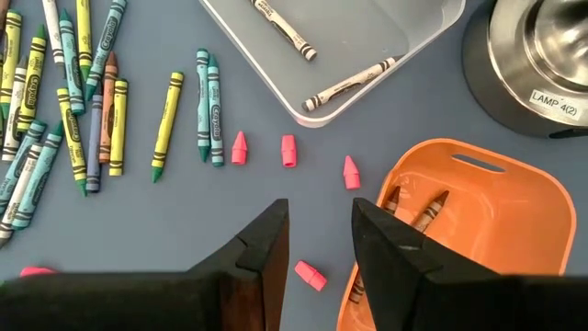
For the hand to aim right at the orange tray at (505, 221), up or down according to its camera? down
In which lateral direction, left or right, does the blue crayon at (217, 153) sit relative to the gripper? left
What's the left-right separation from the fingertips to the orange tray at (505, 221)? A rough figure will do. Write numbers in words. right fourteen centimetres
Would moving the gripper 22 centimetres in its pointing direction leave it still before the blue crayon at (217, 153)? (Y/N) N
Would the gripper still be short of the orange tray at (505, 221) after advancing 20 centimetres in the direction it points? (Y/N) N
